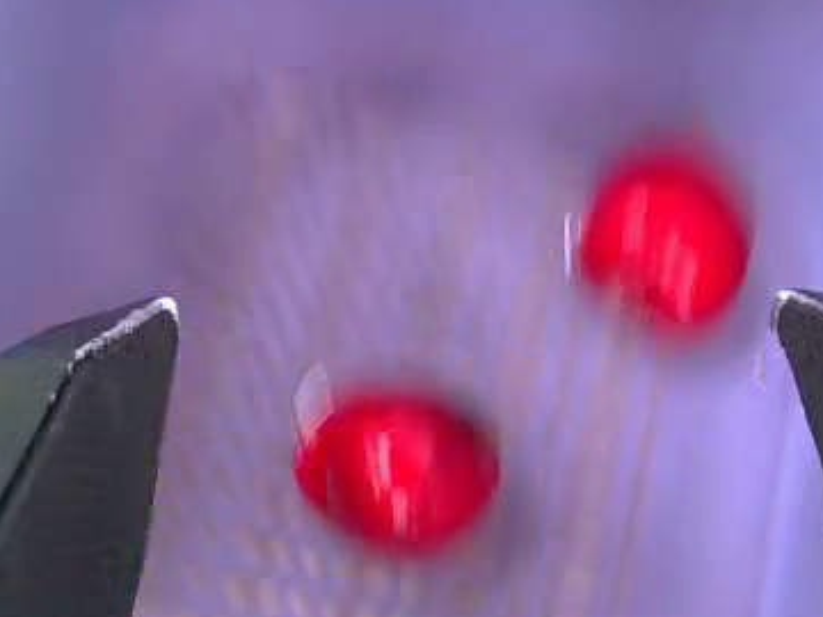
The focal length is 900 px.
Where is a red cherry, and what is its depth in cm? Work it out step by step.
Pixel: (666, 243)
Opposite edges: (598, 198), (741, 278)
Span in pixels = √((741 − 598)² + (278 − 198)²) = 164 px
Real span ≈ 2.7 cm
Distance from the camera = focal length × real span / span in pixels = 900 × 2.7 / 164 = 14.8 cm
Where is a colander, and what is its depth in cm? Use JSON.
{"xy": [300, 76], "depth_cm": 16.7}
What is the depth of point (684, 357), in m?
0.162
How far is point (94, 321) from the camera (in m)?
0.087
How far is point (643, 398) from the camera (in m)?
0.162
